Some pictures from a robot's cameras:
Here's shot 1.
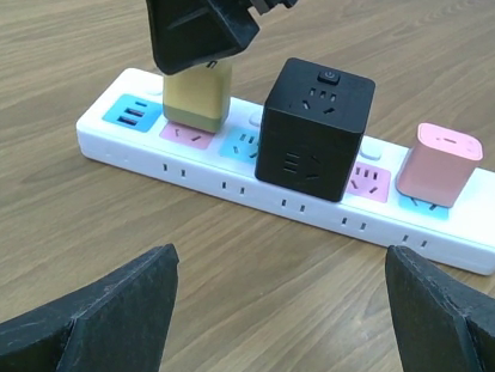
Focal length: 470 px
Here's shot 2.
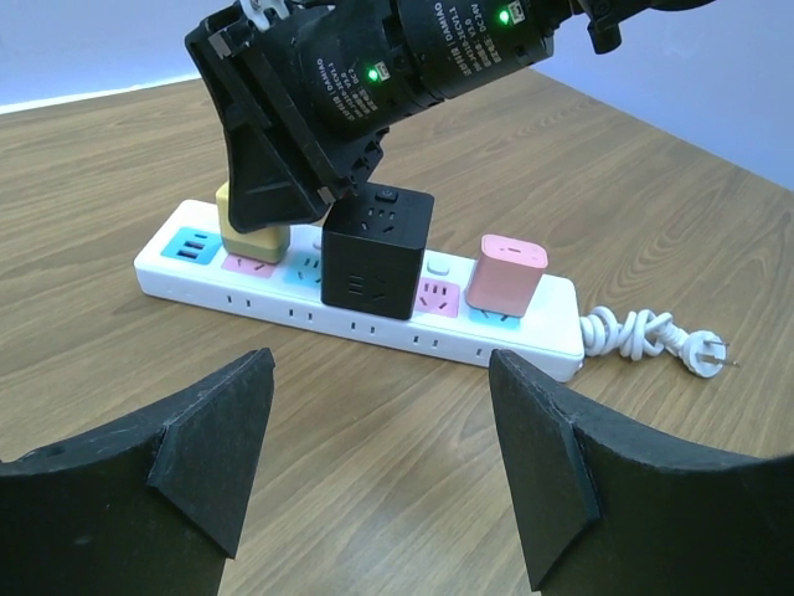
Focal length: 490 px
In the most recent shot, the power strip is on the left.
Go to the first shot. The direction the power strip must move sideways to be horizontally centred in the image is right.
